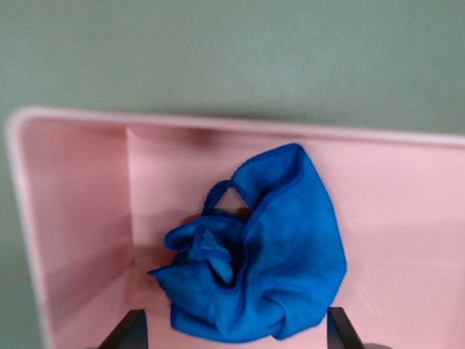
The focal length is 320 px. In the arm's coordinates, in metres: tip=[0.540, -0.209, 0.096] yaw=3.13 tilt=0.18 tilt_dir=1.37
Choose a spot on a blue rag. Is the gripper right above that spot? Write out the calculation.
Blue rag: at (260, 276)
Going straight down, the gripper lands at: (244, 256)
Offset right in the image ≈ 0.011 m
Offset up in the image ≈ -0.014 m
Image right, in the arm's axes = (cos(yaw), sin(yaw)) = (cos(3.13), sin(3.13)) = (-1.000, 0.012)
Image up, in the arm's axes = (-sin(yaw), cos(yaw)) = (-0.012, -1.000)
Move = offset right × image right + offset up × image up = 0.011 × (-1.000, 0.012) + (-0.014) × (-0.012, -1.000) = (-0.011, 0.014) m
Target = tip + move = (0.540, -0.209) + (-0.011, 0.014) = (0.529, -0.195) m
Length of the move = √((-0.011)² + 0.014²) = 0.018 m
Lined up (within 0.02 m)? 0.018 < 0.02, so yes
